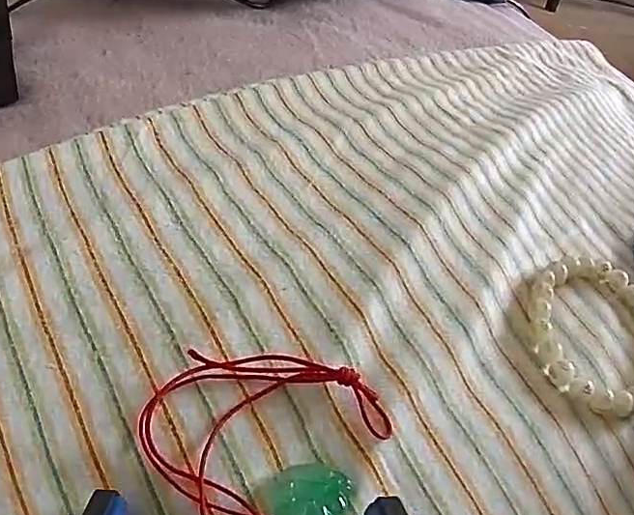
What's the distance between the surface at <244, 138> and the surface at <52, 438>? (Unit: m) Number only.
0.126
Which has the lower depth value, the surface at <244, 138> or the surface at <52, 438>?
surface at <52, 438>
How far off is the surface at <252, 138> from whoever took this picture? (Unit: m) Number only.
0.209
Estimate the real-world distance between the surface at <190, 147> and the surface at <252, 138>. (Unit: m) Number only.
0.023
What is the distance between the camera and the surface at <190, 147>? (Unit: m) Number only.
0.198
Does the surface at <345, 189> or the surface at <96, 55> sit farther from the camera?
surface at <96, 55>
In three-dimensional space, how far apart are the surface at <490, 386> and the surface at <96, 55>? (Unit: m) Number only.
0.211
